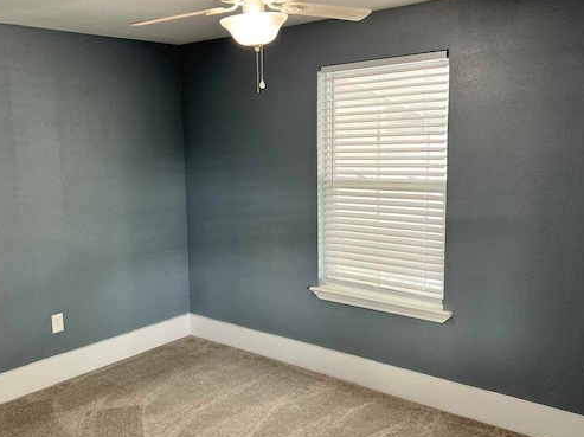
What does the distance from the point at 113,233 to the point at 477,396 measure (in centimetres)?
253

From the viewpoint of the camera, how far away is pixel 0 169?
3245 millimetres

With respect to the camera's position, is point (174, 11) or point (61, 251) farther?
point (61, 251)

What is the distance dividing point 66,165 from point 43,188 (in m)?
0.22

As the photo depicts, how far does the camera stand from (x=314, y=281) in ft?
12.2

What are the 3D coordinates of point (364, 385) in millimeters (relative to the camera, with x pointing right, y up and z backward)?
(445, -1032, -3537)

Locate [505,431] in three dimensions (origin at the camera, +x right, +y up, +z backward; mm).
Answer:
(1103, -1104, -2995)

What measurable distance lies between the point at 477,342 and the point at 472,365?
0.14 meters

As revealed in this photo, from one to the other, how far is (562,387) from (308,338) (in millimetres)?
1542

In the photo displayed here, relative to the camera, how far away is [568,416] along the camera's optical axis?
9.33ft

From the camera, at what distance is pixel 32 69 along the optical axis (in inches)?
132

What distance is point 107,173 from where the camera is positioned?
3.83 m

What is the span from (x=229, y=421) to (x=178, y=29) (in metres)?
2.38

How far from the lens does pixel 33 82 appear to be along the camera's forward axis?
3372mm

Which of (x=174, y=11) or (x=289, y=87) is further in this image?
(x=289, y=87)

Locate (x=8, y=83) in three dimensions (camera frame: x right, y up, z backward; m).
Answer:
(-1.66, 0.79, -3.25)

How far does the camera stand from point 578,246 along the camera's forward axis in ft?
8.98

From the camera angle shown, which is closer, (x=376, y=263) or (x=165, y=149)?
(x=376, y=263)

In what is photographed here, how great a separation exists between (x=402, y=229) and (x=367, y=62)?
0.99m

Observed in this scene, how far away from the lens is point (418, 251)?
324cm

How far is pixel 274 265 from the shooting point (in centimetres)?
392
